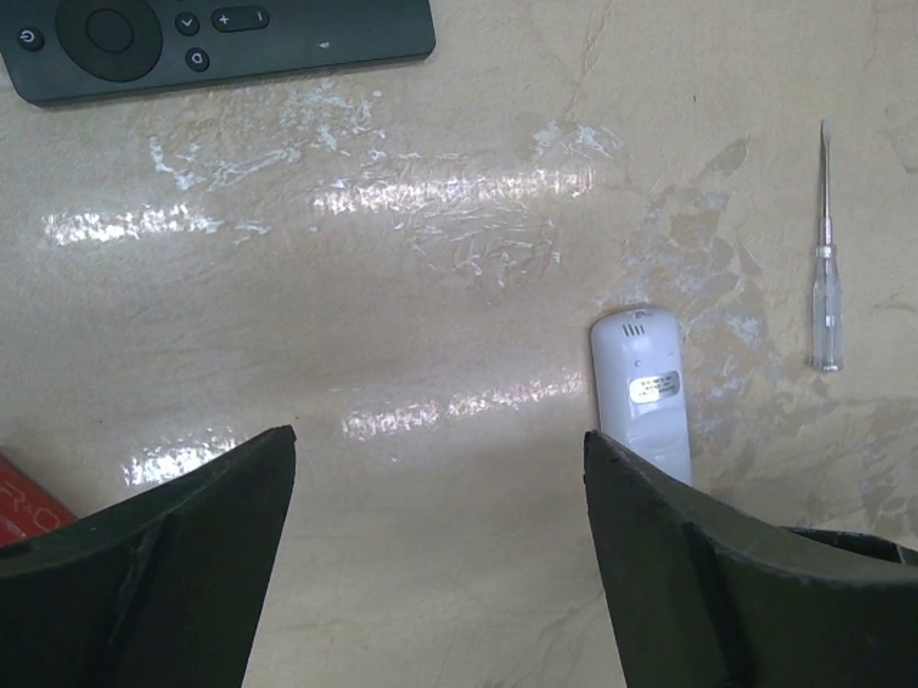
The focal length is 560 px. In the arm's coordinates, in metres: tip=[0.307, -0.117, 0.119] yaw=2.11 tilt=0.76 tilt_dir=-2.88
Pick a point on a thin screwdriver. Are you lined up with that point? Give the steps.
Thin screwdriver: pixel (826, 285)
Going straight down, the gripper lands at: (384, 376)
Error right in the image ≈ 0.248 m
Error up in the image ≈ 0.041 m
Image right, in the arm's axes = (cos(yaw), sin(yaw)) = (cos(2.11), sin(2.11)) = (-0.513, 0.858)
Image up, in the arm's axes = (-sin(yaw), cos(yaw)) = (-0.858, -0.513)
Move = error right * image right + error up * image up = 0.248 * (-0.513, 0.858) + 0.041 * (-0.858, -0.513) = (-0.162, 0.192) m
Goal = tip + move = (0.307, -0.117) + (-0.162, 0.192) = (0.145, 0.075) m
Length of the move = sqrt((-0.162)^2 + 0.192^2) = 0.251 m
Lined up (within 0.02 m)? 0.251 >= 0.02, so no
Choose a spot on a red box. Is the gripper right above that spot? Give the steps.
Red box: pixel (30, 512)
Going straight down, the gripper lands at: (384, 376)
Error right in the image ≈ -0.131 m
Error up in the image ≈ -0.043 m
Image right, in the arm's axes = (cos(yaw), sin(yaw)) = (cos(2.11), sin(2.11)) = (-0.513, 0.858)
Image up, in the arm's axes = (-sin(yaw), cos(yaw)) = (-0.858, -0.513)
Move = error right * image right + error up * image up = -0.131 * (-0.513, 0.858) + (-0.043) * (-0.858, -0.513) = (0.104, -0.090) m
Goal = tip + move = (0.307, -0.117) + (0.104, -0.090) = (0.411, -0.207) m
Length of the move = sqrt(0.104^2 + (-0.090)^2) = 0.138 m
Lined up (within 0.02 m)? 0.138 >= 0.02, so no
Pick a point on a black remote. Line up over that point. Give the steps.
Black remote: pixel (68, 49)
Going straight down, the gripper lands at: (384, 376)
Error right in the image ≈ -0.109 m
Error up in the image ≈ 0.119 m
Image right, in the arm's axes = (cos(yaw), sin(yaw)) = (cos(2.11), sin(2.11)) = (-0.513, 0.858)
Image up, in the arm's axes = (-sin(yaw), cos(yaw)) = (-0.858, -0.513)
Move = error right * image right + error up * image up = -0.109 * (-0.513, 0.858) + 0.119 * (-0.858, -0.513) = (-0.046, -0.155) m
Goal = tip + move = (0.307, -0.117) + (-0.046, -0.155) = (0.261, -0.272) m
Length of the move = sqrt((-0.046)^2 + (-0.155)^2) = 0.162 m
Lined up already (within 0.02 m)? 0.162 >= 0.02, so no
